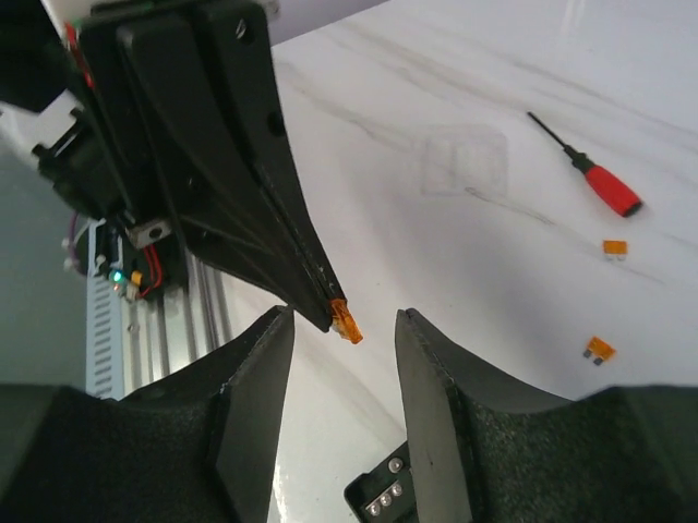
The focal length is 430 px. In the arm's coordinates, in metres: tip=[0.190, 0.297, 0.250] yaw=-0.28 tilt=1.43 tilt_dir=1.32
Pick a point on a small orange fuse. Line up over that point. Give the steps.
Small orange fuse: at (343, 320)
Where the gripper would land: (395, 434)
Error right in the image ≈ -0.002 m
Error up in the image ≈ 0.009 m
Image right, in the arm's axes = (cos(yaw), sin(yaw)) = (cos(-0.28), sin(-0.28)) = (0.961, -0.276)
Image up, in the arm's axes = (-sin(yaw), cos(yaw)) = (0.276, 0.961)
Move = error right × image right + error up × image up = -0.002 × (0.961, -0.276) + 0.009 × (0.276, 0.961) = (0.001, 0.009) m
Target = tip + move = (0.190, 0.297) + (0.001, 0.009) = (0.191, 0.306) m
Length of the move = √(0.001² + 0.009²) = 0.009 m
Already lined up (within 0.02 m)? 0.009 < 0.02, so yes
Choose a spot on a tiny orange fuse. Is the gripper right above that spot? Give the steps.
Tiny orange fuse: at (597, 348)
Where the gripper would land: (395, 434)
Error right in the image ≈ 0.167 m
Error up in the image ≈ 0.060 m
Image right, in the arm's axes = (cos(yaw), sin(yaw)) = (cos(-0.28), sin(-0.28)) = (0.961, -0.276)
Image up, in the arm's axes = (-sin(yaw), cos(yaw)) = (0.276, 0.961)
Move = error right × image right + error up × image up = 0.167 × (0.961, -0.276) + 0.060 × (0.276, 0.961) = (0.177, 0.012) m
Target = tip + move = (0.190, 0.297) + (0.177, 0.012) = (0.367, 0.309) m
Length of the move = √(0.177² + 0.012²) = 0.177 m
Lined up (within 0.02 m)? 0.177 ≥ 0.02, so no
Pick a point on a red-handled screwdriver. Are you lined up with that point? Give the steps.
Red-handled screwdriver: at (609, 187)
Where the gripper would land: (395, 434)
Error right in the image ≈ 0.211 m
Error up in the image ≈ 0.205 m
Image right, in the arm's axes = (cos(yaw), sin(yaw)) = (cos(-0.28), sin(-0.28)) = (0.961, -0.276)
Image up, in the arm's axes = (-sin(yaw), cos(yaw)) = (0.276, 0.961)
Move = error right × image right + error up × image up = 0.211 × (0.961, -0.276) + 0.205 × (0.276, 0.961) = (0.259, 0.139) m
Target = tip + move = (0.190, 0.297) + (0.259, 0.139) = (0.449, 0.436) m
Length of the move = √(0.259² + 0.139²) = 0.294 m
Lined up (within 0.02 m)? 0.294 ≥ 0.02, so no
